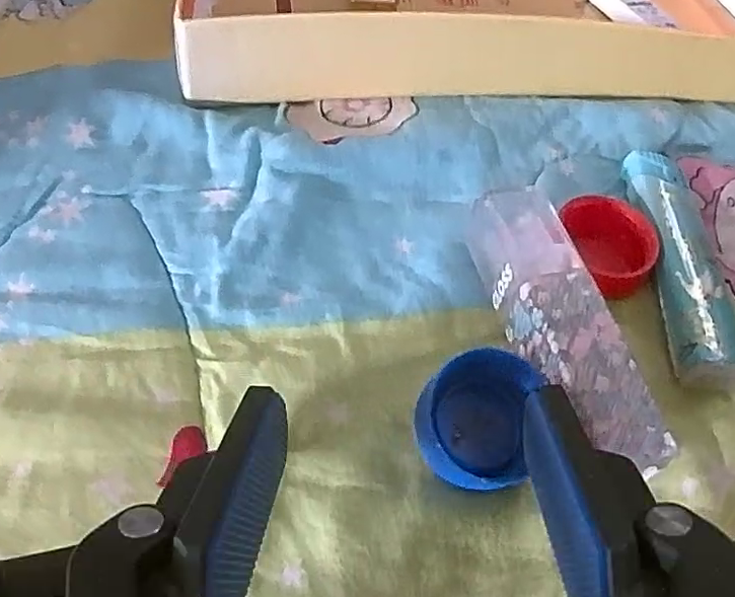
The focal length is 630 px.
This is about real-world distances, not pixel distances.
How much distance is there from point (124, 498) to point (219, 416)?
29mm

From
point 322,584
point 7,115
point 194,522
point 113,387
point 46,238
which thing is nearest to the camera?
point 194,522

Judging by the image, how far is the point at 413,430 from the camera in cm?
13.7

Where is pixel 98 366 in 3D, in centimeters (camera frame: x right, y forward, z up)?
(-6.4, 13.9, -1.7)

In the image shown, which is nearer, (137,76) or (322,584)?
(322,584)

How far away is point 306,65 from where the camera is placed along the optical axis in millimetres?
192

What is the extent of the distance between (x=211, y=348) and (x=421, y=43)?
119 millimetres

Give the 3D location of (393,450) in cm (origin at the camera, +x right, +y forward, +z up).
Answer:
(0.5, 13.3, -3.3)

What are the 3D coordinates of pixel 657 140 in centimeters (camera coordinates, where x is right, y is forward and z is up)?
(10.5, 20.3, 5.6)

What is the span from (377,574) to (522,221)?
92mm

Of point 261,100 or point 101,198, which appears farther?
point 261,100

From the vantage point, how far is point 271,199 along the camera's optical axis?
17.5cm

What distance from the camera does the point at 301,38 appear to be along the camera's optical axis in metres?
0.183

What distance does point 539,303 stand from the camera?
13.9 centimetres

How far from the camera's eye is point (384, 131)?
0.195 meters

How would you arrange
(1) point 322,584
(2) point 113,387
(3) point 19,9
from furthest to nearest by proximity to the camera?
1. (3) point 19,9
2. (2) point 113,387
3. (1) point 322,584

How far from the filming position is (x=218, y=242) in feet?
0.540

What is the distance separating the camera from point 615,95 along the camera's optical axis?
0.220 meters

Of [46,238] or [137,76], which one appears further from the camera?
[137,76]

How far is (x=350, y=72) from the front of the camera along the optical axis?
19.7 cm

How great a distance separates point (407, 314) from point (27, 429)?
0.319ft

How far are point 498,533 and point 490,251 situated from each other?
7.1cm
